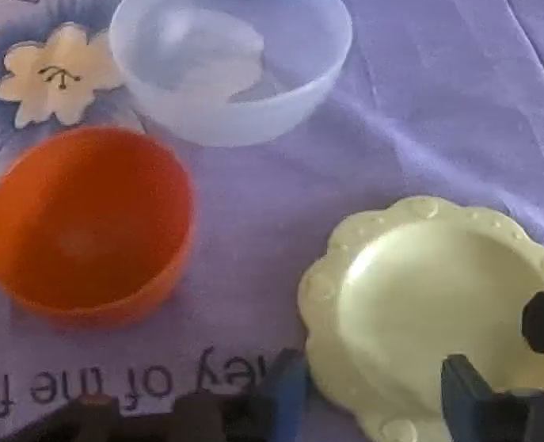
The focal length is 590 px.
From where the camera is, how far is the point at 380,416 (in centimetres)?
15.8

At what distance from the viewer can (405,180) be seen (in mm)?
218

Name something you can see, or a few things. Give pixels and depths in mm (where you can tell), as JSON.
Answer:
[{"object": "clear bowl", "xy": [231, 45]}, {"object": "pale yellow scalloped plate", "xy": [429, 302], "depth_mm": 174}, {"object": "orange bowl", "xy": [86, 227], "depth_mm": 188}]

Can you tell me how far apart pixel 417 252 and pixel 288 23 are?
0.421 feet

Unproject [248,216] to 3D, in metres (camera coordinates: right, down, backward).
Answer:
(-0.008, -0.002, -0.207)

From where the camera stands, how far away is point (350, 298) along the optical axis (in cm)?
17.1

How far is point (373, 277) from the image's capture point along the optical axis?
6.96 inches

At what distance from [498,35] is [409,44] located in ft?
0.170

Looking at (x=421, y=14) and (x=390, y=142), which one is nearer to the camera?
(x=390, y=142)

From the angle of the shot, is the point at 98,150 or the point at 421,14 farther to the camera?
the point at 421,14

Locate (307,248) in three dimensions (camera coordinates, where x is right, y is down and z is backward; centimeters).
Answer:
(1.2, 0.9, -20.0)

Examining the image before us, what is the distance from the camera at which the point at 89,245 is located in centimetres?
18.8

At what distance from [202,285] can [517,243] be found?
0.339ft

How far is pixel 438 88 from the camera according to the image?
0.249 m

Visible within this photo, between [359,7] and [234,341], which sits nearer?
[234,341]

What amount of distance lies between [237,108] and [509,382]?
0.120m

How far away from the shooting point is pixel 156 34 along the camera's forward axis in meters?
0.226

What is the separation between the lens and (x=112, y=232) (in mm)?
189
